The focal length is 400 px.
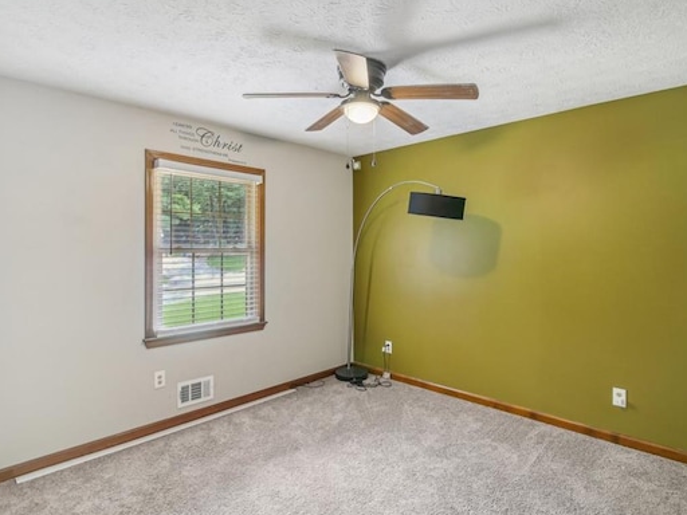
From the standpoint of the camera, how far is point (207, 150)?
3.43m

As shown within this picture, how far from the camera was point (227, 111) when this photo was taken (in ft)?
10.3

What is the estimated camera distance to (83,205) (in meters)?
2.82

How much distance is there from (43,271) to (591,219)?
3817mm

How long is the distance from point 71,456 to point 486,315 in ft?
10.7

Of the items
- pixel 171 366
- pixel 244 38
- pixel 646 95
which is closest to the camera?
pixel 244 38

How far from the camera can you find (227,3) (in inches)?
68.2

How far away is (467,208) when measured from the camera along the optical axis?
3.62m

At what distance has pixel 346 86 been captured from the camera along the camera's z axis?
2.16 meters

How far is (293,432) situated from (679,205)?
3139 millimetres

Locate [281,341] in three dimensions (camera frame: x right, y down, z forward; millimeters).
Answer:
(-610, 826, 4008)

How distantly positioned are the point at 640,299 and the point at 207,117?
354cm

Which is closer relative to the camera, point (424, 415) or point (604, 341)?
point (604, 341)

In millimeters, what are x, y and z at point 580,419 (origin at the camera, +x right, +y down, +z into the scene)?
(1804, 1226, 2984)

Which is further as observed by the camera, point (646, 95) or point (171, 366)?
point (171, 366)

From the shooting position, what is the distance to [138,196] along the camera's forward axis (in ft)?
10.0

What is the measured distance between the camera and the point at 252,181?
3709 millimetres

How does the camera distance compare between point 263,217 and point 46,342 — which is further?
point 263,217

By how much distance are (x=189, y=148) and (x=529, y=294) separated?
3051mm

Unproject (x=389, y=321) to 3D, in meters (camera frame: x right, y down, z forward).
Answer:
(0.51, 0.68, 4.30)

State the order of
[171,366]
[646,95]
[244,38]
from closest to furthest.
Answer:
[244,38], [646,95], [171,366]

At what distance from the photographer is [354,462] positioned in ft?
8.78

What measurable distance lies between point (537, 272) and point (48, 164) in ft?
11.9
